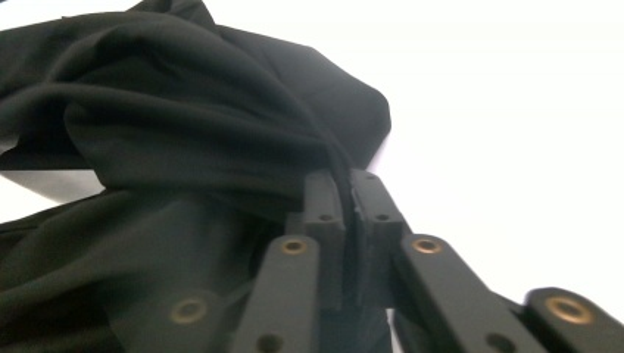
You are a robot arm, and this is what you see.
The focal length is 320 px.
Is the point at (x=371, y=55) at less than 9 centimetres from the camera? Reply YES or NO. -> NO
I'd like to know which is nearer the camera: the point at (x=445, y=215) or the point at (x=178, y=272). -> point at (x=178, y=272)
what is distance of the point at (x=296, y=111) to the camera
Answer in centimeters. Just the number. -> 13.6
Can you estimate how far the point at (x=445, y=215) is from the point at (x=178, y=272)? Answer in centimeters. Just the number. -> 11.4
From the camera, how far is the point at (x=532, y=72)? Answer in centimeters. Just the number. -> 20.3
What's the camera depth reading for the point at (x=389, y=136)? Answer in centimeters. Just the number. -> 17.7
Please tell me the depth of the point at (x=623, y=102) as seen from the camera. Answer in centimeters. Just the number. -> 18.2
